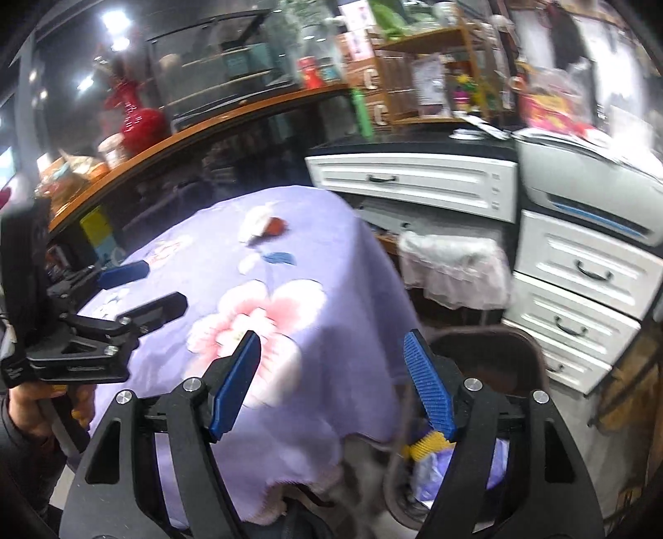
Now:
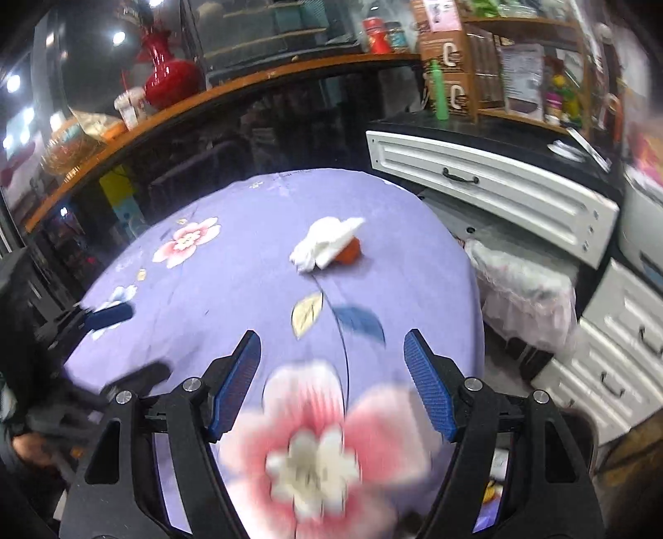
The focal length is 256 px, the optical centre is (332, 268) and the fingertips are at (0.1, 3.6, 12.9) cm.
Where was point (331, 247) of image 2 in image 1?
[261, 222]
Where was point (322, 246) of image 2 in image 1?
[255, 223]
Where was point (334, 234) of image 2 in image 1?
[262, 214]
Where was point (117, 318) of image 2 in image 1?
[124, 276]
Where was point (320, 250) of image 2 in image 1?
[254, 226]
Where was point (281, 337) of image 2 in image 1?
[232, 279]
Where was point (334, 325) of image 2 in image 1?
[264, 264]
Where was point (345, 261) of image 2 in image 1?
[274, 233]
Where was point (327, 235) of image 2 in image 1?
[257, 215]
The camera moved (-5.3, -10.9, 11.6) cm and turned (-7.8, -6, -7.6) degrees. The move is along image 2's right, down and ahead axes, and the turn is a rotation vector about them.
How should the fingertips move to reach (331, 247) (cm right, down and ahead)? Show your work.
Same point in image 1: (261, 222)
Lens distortion: small
With the camera's turn undone = (261, 222) rotated by (7.8, 6, 7.6) degrees = (296, 179)
Disparity in y = 179 - 247 = -68 px
Pixels from centre = 179 - 268 = -89 px
Depth = (focal length * move down - pixels from centre * move ahead) / disparity = (256 * (-10.9) - (-89) * 11.6) / (-68) = (-2790.4 - (-1032.4)) / (-68) = -1758 / (-68) = 25.9 cm
Right of the camera = (x - centre x) * depth / focal length = (331 - 332) * 25.9 / 256 = -0.1 cm
Down from the camera = (y - centre y) * depth / focal length = (247 - 268) * 25.9 / 256 = -2.1 cm
From the fingertips = (right, down, depth) - fingertips = (-0.1, -2.1, 25.9) - (0.1, 3.6, 12.9) = (-0.2, -5.7, 13.0) cm
Between the fingers? no
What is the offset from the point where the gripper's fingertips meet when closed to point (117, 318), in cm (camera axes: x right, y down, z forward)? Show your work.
Same point in image 1: (124, 276)
Lens distortion: too large to triangulate
Estimated depth ≈ 16.9 cm
Right of the camera ≈ -19.8 cm
Down from the camera ≈ 4.6 cm
From the fingertips = (right, down, depth) - fingertips = (-19.8, 4.6, 16.9) - (0.1, 3.6, 12.9) = (-19.9, 1.0, 4.0) cm
Between the fingers? no
